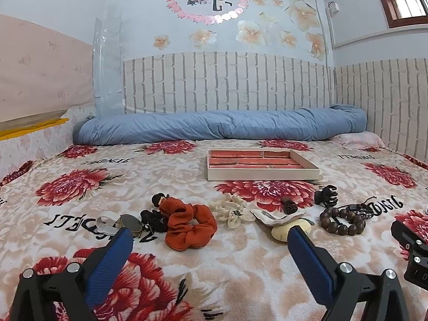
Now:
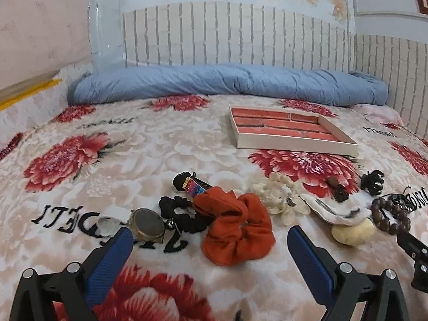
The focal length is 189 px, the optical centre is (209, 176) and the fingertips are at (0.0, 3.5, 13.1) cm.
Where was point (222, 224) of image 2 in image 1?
[174, 218]
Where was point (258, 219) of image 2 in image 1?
[204, 220]
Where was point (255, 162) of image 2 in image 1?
[219, 189]
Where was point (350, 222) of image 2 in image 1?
[282, 221]
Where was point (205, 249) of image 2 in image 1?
[166, 239]
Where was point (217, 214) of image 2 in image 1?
[172, 212]
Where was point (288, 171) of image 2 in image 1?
[247, 195]
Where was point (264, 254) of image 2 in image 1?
[206, 243]
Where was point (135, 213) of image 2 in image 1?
[122, 216]
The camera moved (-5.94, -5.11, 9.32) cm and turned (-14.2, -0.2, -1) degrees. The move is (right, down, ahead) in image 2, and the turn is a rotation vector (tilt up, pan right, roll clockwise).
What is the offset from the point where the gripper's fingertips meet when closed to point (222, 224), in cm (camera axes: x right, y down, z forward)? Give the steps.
Match in image 1: (174, 218)
Lens distortion: small
Without the rotation = (174, 218) rotated by (14.2, 0.2, 1) degrees = (175, 170)
Shift in y = 170 − 224 = -54 px
Pixels from centre = 170 − 176 = -6 px
Depth = (focal length × move down − pixels from centre × move ahead) ÷ shift = (189 × (-5.11) − (-6) × 9.32) ÷ (-54) = (-965.79 − (-55.92)) ÷ (-54) = -909.87 ÷ (-54) = 16.8 cm
Right of the camera ≈ 1.2 cm
Down from the camera ≈ 4.5 cm
Offset = (right, down, depth) − fingertips = (1.2, 4.5, 16.8) − (0.0, 3.5, 13.1) = (1.2, 1.0, 3.7) cm
Between the fingers? no
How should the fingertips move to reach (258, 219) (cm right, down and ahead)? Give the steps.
Match in image 1: (204, 220)
Lens distortion: small
Without the rotation = (204, 220) rotated by (14.2, 0.2, 1) degrees = (204, 172)
Shift in x = 204 − 258 = -54 px
Pixels from centre = 204 − 209 = -5 px
Depth = (focal length × move right − pixels from centre × move ahead) ÷ shift = (189 × (-5.94) − (-5) × 9.32) ÷ (-54) = (-1122.66 − (-46.6)) ÷ (-54) = -1076.06 ÷ (-54) = 19.9 cm
Right of the camera ≈ 5.4 cm
Down from the camera ≈ 4.8 cm
Offset = (right, down, depth) − fingertips = (5.4, 4.8, 19.9) − (0.0, 3.5, 13.1) = (5.4, 1.3, 6.8) cm
Between the fingers? no
